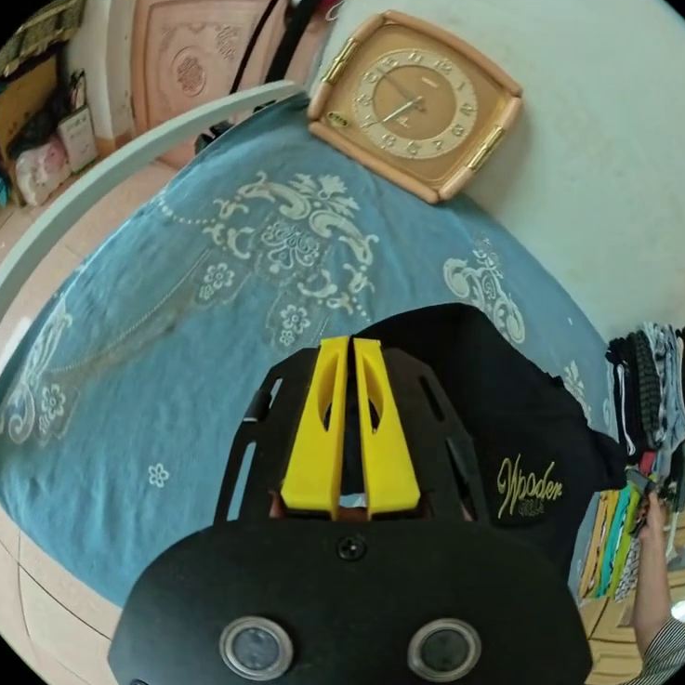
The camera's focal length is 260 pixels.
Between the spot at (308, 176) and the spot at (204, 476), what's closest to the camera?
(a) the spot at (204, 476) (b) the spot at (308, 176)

(a)

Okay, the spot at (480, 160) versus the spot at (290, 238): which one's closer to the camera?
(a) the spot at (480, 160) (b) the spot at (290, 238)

(b)

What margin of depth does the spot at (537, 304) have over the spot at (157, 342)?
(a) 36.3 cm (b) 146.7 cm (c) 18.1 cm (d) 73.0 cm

(a)

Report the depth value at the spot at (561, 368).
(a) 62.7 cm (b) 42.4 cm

(a)

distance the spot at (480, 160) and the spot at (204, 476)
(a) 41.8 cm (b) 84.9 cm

(b)

